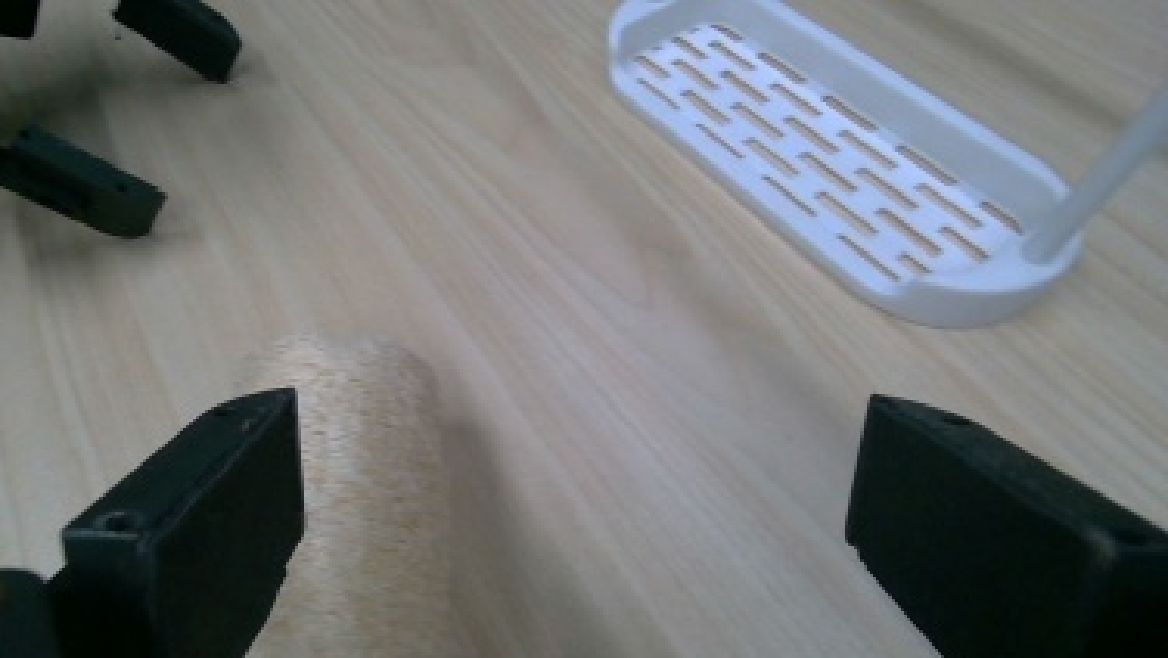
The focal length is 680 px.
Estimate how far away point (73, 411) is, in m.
0.192
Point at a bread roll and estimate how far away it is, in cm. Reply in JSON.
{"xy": [365, 513], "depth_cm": 12.3}
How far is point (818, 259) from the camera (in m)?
0.201
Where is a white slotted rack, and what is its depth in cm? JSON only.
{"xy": [846, 153], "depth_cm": 22.3}
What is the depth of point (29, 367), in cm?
20.1
